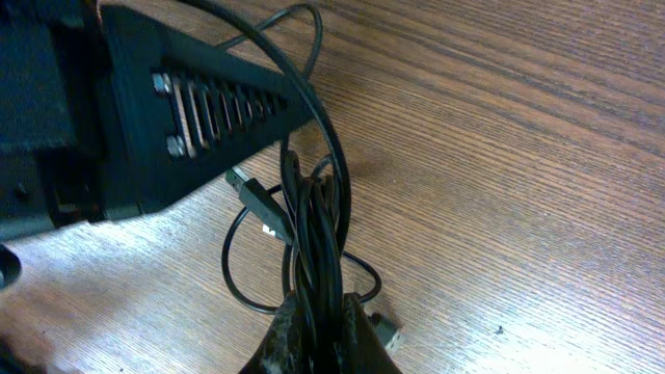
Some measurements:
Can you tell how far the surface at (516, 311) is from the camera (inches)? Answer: 7.0 inches
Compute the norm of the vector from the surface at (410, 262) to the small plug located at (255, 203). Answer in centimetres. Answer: 9.3 centimetres
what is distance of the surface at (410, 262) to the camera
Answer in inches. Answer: 7.5 inches
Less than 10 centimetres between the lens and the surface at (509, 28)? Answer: no
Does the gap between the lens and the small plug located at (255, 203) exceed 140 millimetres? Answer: yes
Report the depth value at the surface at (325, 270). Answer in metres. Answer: 0.086 metres
